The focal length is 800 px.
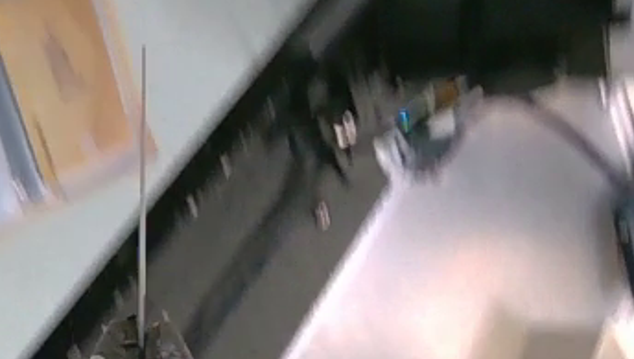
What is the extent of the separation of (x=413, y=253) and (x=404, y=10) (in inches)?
6.77

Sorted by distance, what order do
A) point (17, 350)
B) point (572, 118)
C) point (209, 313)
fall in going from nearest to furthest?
point (17, 350), point (209, 313), point (572, 118)

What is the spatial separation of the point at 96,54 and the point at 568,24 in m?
0.240

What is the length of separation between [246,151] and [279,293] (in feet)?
0.288

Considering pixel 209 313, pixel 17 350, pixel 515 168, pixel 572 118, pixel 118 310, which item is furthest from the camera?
pixel 572 118

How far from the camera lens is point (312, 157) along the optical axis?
0.494 meters

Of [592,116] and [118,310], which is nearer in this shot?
[118,310]

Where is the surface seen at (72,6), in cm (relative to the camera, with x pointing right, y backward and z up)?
(-11.2, -35.4, 8.0)

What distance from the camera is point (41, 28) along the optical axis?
13.43 inches

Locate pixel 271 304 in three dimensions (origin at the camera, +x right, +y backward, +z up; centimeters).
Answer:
(-2.8, -46.8, -7.4)

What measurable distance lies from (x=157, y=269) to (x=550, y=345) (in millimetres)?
427

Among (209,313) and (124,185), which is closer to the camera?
(124,185)

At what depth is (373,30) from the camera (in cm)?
52.6

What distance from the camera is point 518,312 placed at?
718 mm

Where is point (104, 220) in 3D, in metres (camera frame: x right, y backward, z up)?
(-0.104, -0.377, -0.020)

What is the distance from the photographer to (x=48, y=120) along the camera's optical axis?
0.346m

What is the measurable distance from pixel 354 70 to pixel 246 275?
0.494ft

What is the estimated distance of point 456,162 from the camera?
63.2cm

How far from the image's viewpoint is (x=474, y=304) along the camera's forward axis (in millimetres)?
659

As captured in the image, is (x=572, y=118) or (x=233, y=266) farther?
(x=572, y=118)

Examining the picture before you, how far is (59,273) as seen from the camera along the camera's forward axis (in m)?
0.358

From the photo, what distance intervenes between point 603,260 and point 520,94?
16.96 inches

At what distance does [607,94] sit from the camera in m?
0.846
